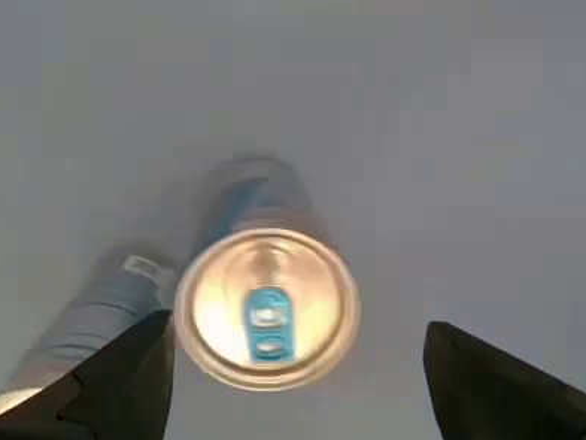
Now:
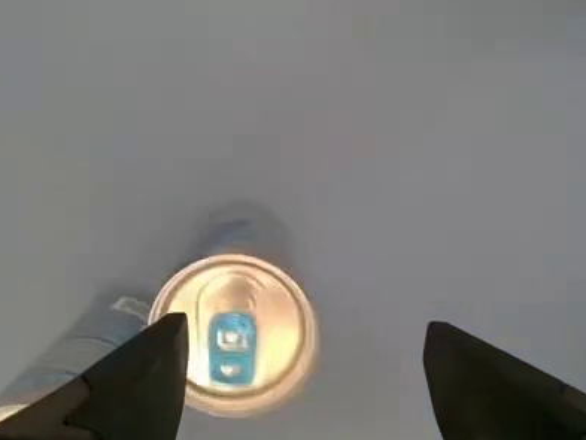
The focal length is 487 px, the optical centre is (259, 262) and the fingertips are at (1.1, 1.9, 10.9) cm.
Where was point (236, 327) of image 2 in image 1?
[272, 305]
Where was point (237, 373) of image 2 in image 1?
[275, 350]
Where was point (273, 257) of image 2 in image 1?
[307, 225]
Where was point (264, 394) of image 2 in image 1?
[299, 371]
